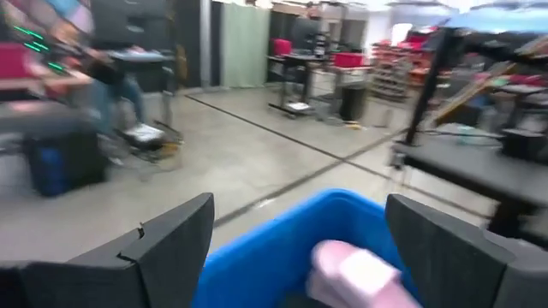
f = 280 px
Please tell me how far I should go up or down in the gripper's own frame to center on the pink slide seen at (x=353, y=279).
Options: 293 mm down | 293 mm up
293 mm down
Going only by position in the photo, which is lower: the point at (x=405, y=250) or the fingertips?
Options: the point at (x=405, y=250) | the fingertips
the point at (x=405, y=250)
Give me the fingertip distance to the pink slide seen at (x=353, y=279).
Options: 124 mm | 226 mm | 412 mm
412 mm
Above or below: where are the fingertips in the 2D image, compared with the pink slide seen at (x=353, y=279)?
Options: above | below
above
